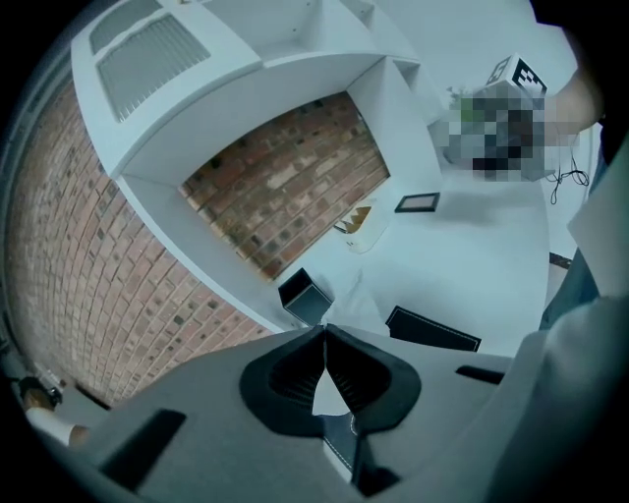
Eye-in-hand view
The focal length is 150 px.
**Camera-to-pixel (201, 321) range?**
Roughly 48.2 cm from the viewpoint.

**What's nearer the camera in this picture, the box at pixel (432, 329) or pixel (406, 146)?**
The closer one is the box at pixel (432, 329).

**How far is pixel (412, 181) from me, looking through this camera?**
Around 52.2 cm.

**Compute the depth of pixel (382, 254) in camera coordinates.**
That's 41.9 cm.

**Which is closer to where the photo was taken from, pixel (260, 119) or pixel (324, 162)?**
Pixel (260, 119), by the look of it.

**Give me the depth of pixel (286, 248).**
Its depth is about 56.4 cm.

